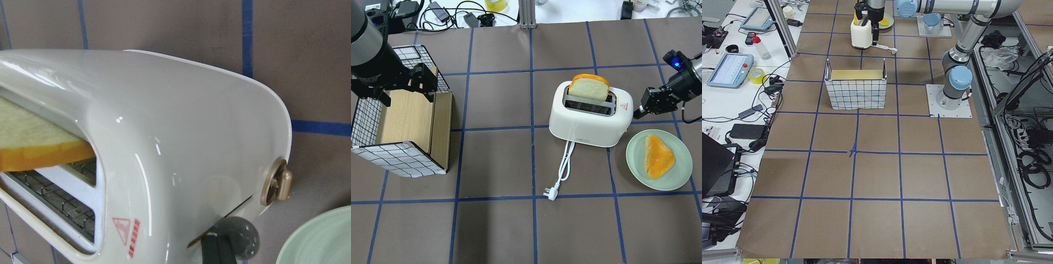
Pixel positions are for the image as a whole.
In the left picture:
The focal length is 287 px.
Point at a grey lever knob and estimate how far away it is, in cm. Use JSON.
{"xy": [243, 238], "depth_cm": 15.4}
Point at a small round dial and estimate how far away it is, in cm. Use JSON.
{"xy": [277, 181], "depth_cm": 21.6}
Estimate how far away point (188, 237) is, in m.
0.146
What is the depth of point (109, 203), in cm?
14.7
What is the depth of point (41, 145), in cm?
15.5
